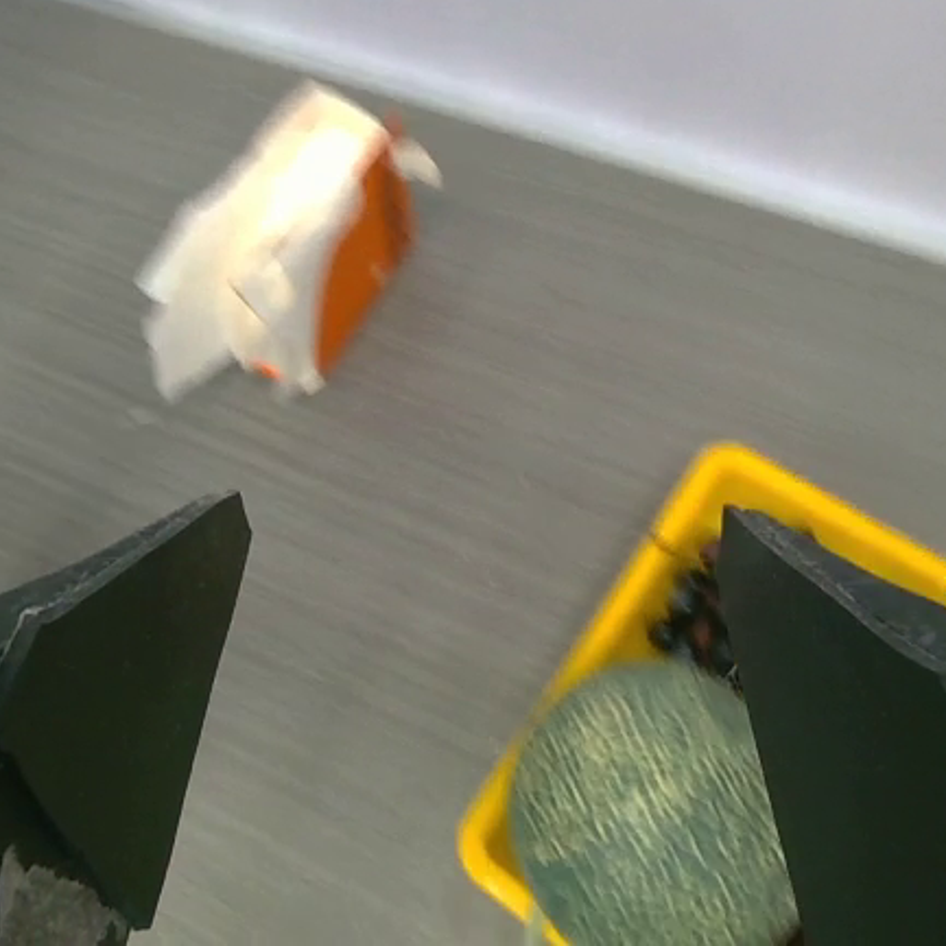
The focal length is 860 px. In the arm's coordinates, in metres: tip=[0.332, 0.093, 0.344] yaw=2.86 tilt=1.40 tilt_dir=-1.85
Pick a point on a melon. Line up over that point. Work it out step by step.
Melon: pixel (643, 826)
Spot straight below the gripper: (516, 745)
Offset right in the image ≈ 0.044 m
Offset up in the image ≈ -0.034 m
Image right, in the arm's axes = (cos(yaw), sin(yaw)) = (cos(2.86), sin(2.86)) = (-0.961, 0.278)
Image up, in the arm's axes = (-sin(yaw), cos(yaw)) = (-0.278, -0.961)
Move = offset right · image right + offset up · image up = 0.044 · (-0.961, 0.278) + (-0.034) · (-0.278, -0.961) = (-0.033, 0.045) m
Target = tip + move = (0.332, 0.093) + (-0.033, 0.045) = (0.299, 0.138) m
Length of the move = √((-0.033)² + 0.045²) = 0.056 m
Lined up before the move (within 0.02 m)? 0.056 ≥ 0.02, so no
